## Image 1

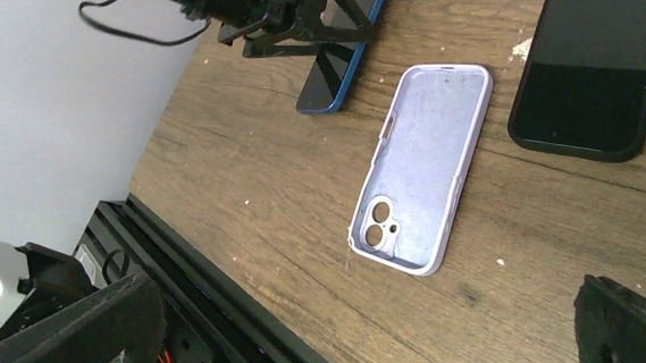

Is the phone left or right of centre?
Right
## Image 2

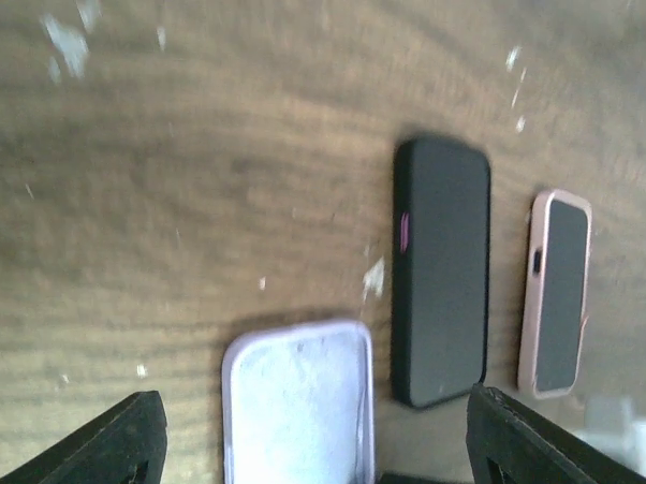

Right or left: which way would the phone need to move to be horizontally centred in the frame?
Left
